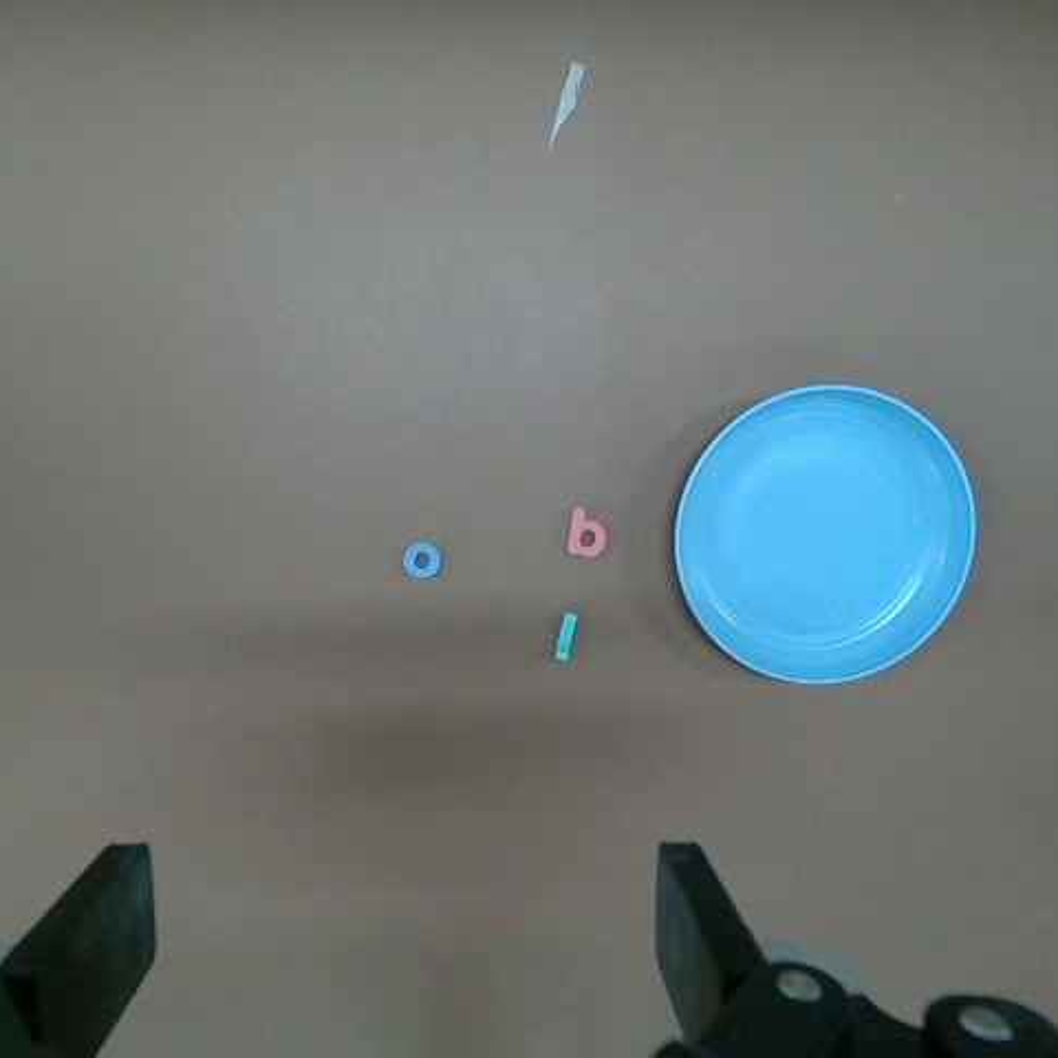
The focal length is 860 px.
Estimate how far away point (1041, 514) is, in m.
0.58
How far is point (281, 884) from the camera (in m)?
0.62
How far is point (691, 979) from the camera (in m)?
0.13
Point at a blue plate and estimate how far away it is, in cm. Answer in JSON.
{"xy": [829, 523], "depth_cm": 57.6}
